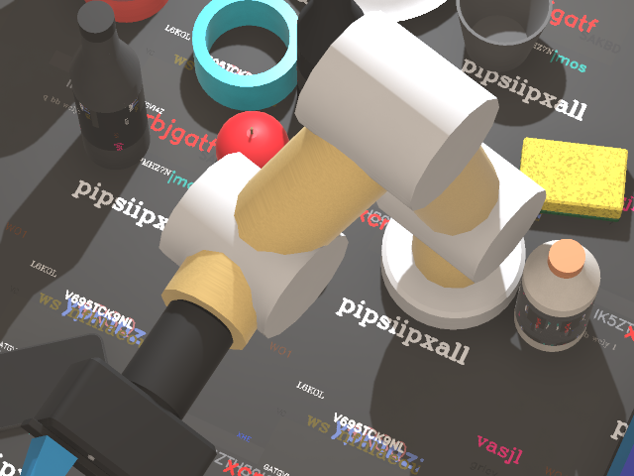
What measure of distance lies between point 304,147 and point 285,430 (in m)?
0.437

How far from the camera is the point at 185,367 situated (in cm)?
167.6

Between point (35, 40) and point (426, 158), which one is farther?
point (35, 40)

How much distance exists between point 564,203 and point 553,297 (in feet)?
0.480

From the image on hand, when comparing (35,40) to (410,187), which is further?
(35,40)

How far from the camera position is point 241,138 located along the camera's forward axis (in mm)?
2048

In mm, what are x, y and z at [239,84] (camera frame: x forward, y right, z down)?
(2081, -69, -136)

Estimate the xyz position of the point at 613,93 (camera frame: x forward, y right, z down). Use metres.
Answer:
(2.133, 0.270, -0.131)

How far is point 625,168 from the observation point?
2.074 metres

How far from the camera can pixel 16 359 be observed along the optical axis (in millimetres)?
2021

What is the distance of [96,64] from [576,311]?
448 millimetres

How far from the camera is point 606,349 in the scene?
80.16 inches

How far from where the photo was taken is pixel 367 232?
6.818ft

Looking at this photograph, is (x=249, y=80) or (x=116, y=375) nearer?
(x=116, y=375)

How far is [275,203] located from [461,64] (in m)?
0.526

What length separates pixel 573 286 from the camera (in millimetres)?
1934

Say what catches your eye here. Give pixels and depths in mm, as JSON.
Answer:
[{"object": "bottle", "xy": [557, 295], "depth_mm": 1938}, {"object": "sponge", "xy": [577, 178], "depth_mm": 2069}]

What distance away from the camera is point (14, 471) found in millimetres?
1990
